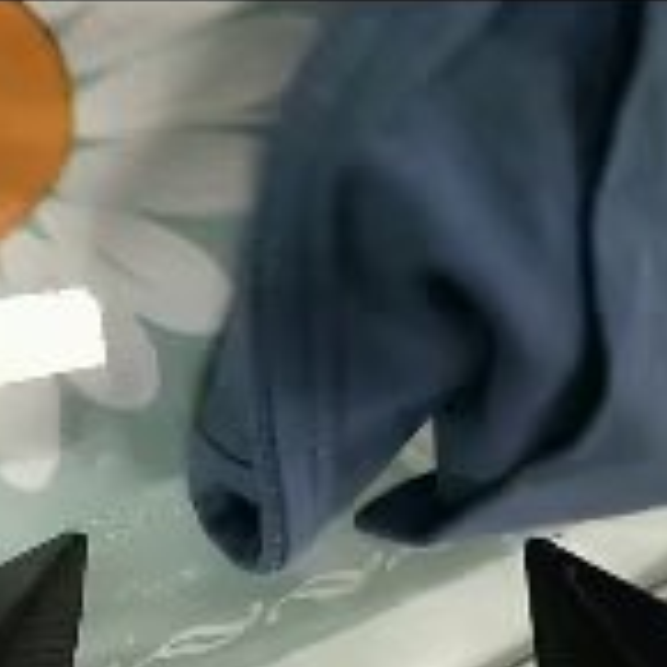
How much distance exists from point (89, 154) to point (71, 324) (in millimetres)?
26

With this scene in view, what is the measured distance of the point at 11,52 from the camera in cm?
14.2

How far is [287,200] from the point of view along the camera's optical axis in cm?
18.2

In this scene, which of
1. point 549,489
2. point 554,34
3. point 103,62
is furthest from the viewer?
point 549,489

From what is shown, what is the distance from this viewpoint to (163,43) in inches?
6.19

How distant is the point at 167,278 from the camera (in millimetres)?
175

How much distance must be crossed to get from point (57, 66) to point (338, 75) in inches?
1.87

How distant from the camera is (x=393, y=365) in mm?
214

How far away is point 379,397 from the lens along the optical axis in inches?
8.50

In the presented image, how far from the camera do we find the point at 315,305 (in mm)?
197

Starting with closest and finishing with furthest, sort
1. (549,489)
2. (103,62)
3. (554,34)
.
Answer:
(103,62), (554,34), (549,489)

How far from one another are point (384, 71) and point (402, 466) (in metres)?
0.097

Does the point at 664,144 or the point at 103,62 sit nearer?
the point at 103,62

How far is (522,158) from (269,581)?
0.331ft

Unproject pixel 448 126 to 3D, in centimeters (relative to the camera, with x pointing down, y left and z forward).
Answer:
(-3.6, -2.0, 19.3)

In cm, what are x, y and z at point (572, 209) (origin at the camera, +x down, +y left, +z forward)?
(-2.5, -4.8, 22.5)

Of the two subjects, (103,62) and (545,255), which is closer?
(103,62)

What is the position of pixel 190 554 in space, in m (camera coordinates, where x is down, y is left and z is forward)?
(0.042, 0.027, 0.210)

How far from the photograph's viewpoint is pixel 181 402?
0.189 meters

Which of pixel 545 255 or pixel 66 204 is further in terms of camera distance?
pixel 545 255

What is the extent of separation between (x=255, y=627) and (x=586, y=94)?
0.129 m

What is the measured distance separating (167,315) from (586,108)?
3.67 inches

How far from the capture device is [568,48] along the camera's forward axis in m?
0.205
